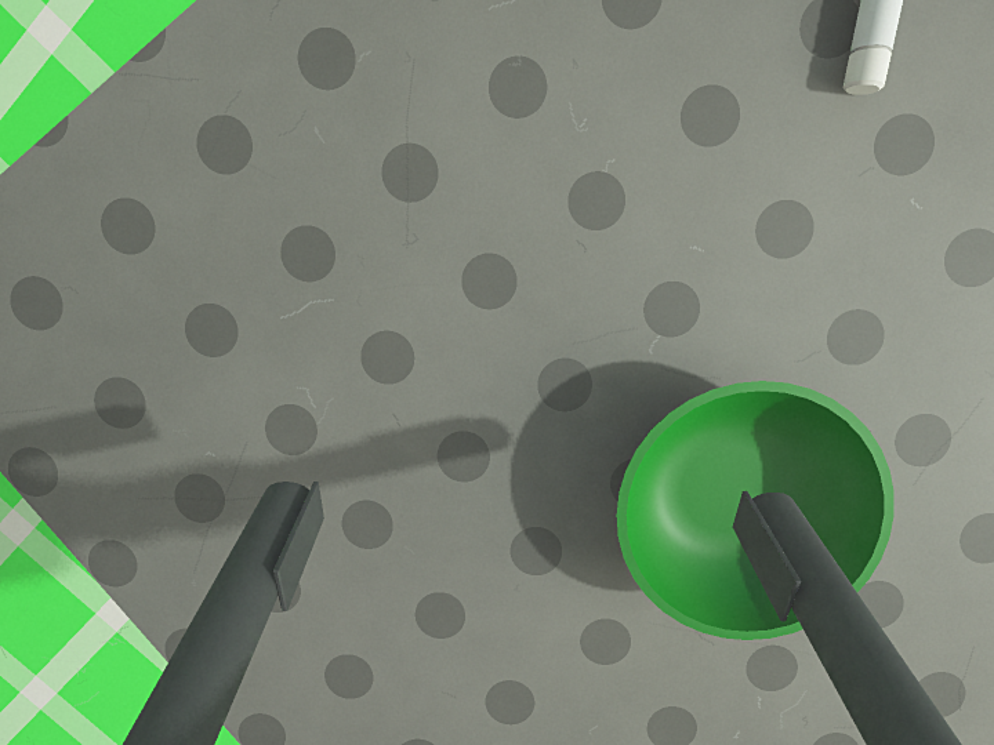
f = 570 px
Which direction along each gripper axis, and how far, to get the fingertips on the surface at x=282, y=109 in centimetres?

Go 7.9 cm to the left, 8.5 cm up and 9.4 cm forward.

does the gripper need to shift right to line up with the bowl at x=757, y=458

Yes

The surface at x=864, y=82 sideways from the fingers: how far in centimetres?

10.1 cm to the right.

offset fingertips→the surface at x=53, y=191, gripper frame, all three axes
[centimetres]

Shift 15.9 cm to the left, 6.0 cm up and 8.8 cm forward.

Along the tool's pointing axis, how far past the tip is the bowl in centimetres?

4.9 cm.

Measure how far the surface at x=864, y=82 sits above or below the gripper's centerline in the wrist view. [centimetres]

It's 9.3 cm up.

